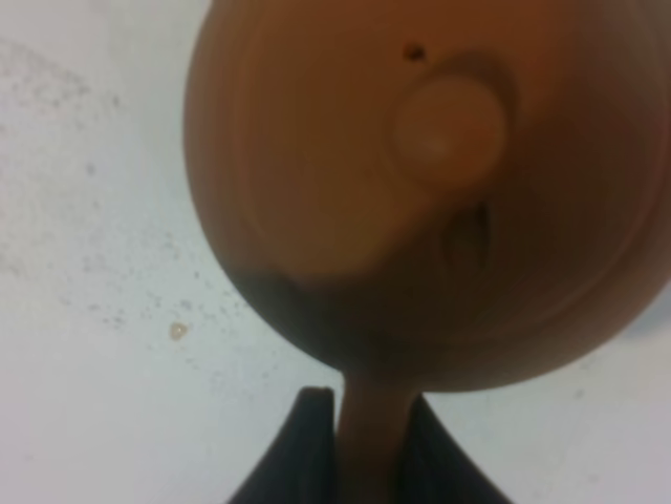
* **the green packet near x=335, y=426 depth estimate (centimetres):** No green packet in this image
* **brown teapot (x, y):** x=419, y=189
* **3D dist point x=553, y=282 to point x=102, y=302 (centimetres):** 11.8
